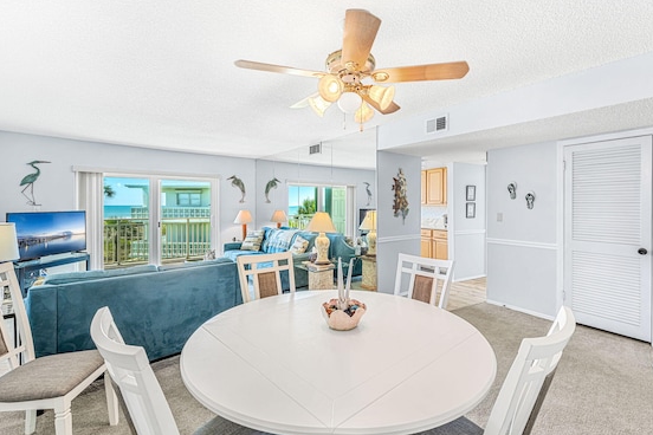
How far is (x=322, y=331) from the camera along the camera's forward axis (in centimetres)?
159

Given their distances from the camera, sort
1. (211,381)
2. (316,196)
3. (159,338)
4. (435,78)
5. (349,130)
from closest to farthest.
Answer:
(211,381)
(435,78)
(159,338)
(349,130)
(316,196)

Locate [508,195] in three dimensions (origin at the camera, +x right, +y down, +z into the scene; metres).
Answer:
(2.31, -0.28, 4.15)

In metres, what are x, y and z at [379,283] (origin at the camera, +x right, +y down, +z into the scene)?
(0.69, 0.85, 4.33)

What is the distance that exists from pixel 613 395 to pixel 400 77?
2.57m

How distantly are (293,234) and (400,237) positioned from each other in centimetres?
187

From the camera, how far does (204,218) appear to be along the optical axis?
6428 mm

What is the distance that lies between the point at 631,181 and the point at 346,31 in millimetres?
3345

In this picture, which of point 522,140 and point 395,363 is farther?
point 522,140

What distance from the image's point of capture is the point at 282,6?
1639 millimetres

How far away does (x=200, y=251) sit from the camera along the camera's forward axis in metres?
6.45

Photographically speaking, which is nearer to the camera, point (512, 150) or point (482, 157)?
point (512, 150)

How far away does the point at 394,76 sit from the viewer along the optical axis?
1719mm

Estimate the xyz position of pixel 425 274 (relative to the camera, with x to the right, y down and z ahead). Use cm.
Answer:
(70, 40, 235)

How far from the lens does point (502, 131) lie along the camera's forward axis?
318cm

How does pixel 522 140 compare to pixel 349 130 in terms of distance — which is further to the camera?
pixel 349 130

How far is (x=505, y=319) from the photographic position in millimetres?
3742

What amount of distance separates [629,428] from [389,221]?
287cm

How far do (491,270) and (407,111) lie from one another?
2.38m

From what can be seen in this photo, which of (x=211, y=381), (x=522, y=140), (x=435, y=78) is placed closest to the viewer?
(x=211, y=381)

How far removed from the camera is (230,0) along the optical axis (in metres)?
1.60

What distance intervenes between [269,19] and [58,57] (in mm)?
1560

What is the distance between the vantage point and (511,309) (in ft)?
13.5
